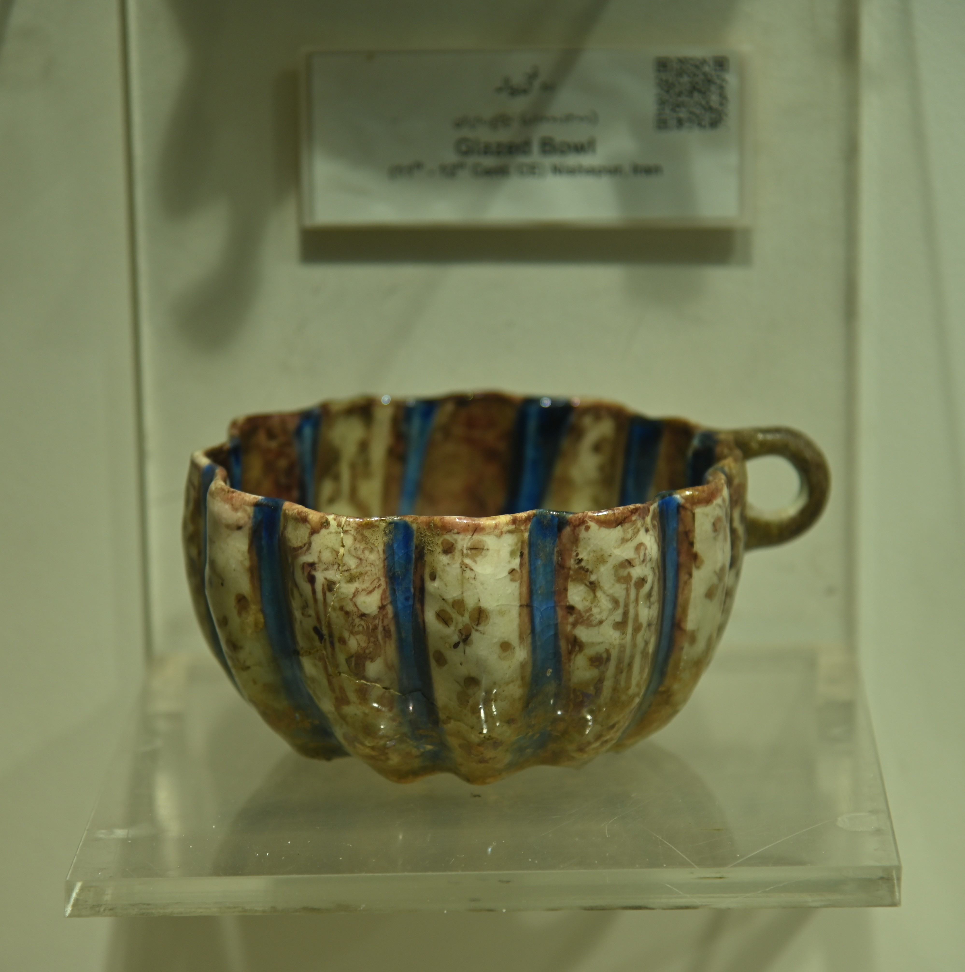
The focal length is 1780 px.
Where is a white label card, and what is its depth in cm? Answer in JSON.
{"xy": [524, 138], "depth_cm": 46.7}
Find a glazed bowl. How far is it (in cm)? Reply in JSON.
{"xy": [475, 573], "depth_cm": 35.8}
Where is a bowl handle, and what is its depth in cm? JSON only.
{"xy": [807, 474], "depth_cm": 42.9}
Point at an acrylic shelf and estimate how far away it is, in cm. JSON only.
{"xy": [509, 837], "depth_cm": 39.3}
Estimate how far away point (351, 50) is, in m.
0.463
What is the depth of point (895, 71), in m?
0.469
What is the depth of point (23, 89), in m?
0.470
